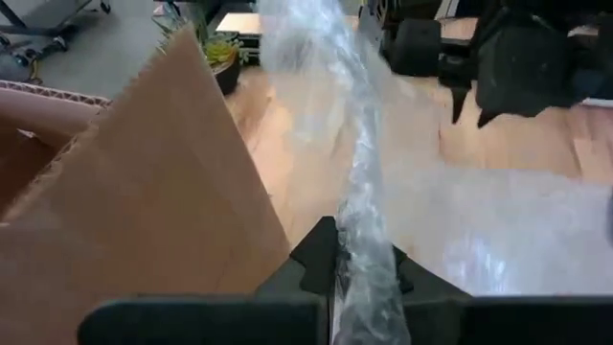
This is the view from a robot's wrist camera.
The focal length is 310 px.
The surface at [243, 216] is less than 0.1 meters from camera, true? Format: JSON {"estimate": false}
Camera-wise, the surface at [242, 73] or the surface at [546, 56], which is closer? Format: JSON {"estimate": "surface at [546, 56]"}
From this vantage point, how far off is the surface at [488, 221]? In meters, please. Format: JSON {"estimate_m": 0.381}
Distance of the surface at [491, 144] from camera < 0.2 meters? Format: JSON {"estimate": false}
